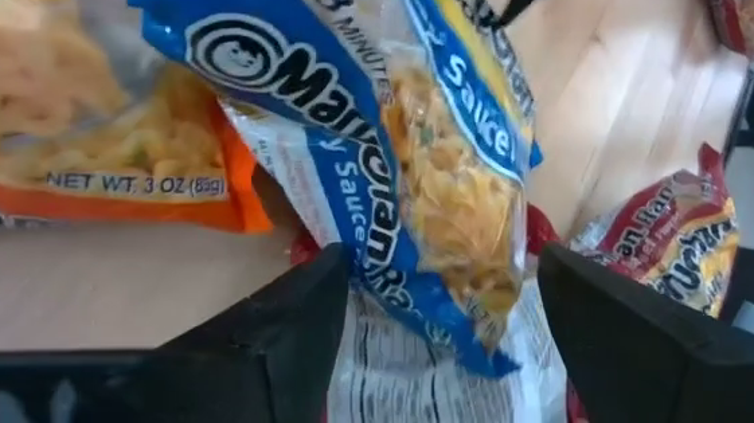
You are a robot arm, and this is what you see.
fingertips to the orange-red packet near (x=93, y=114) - 8.1 cm
